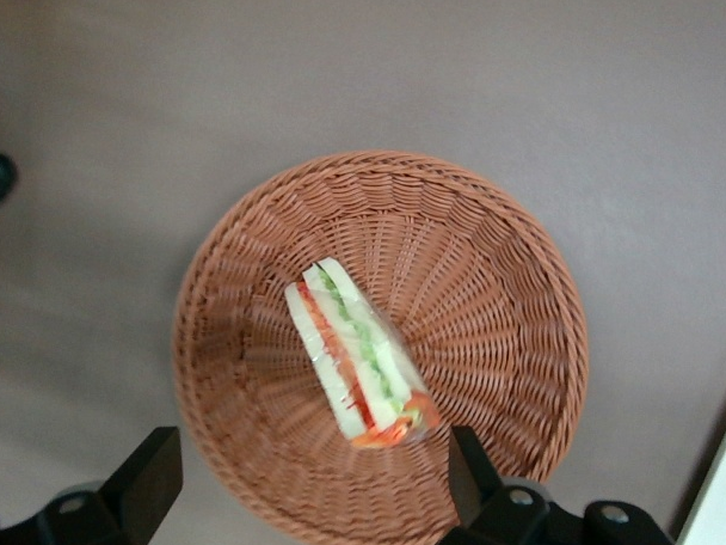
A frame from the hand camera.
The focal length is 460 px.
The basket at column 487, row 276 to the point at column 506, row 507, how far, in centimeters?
26.3 cm.
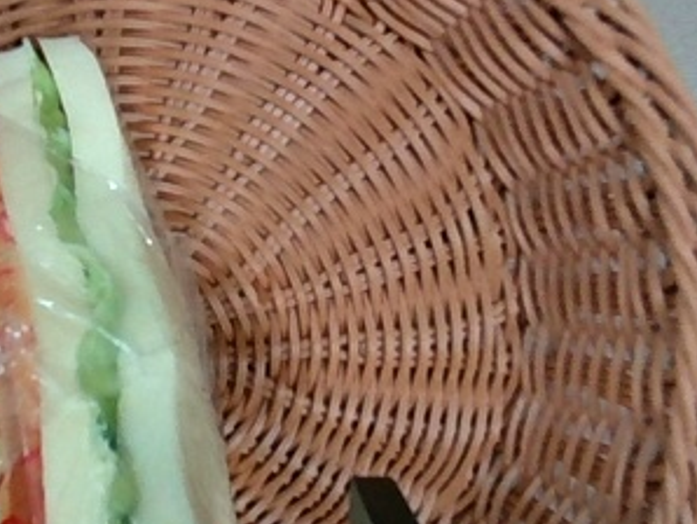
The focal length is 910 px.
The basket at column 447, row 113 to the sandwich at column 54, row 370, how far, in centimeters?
13.4 cm.
